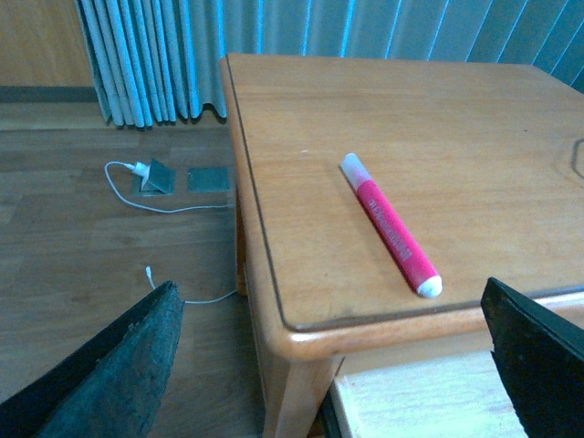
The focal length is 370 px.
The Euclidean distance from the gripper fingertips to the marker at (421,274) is 13.7 cm.
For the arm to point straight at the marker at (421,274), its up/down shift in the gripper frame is 7.0 cm down.
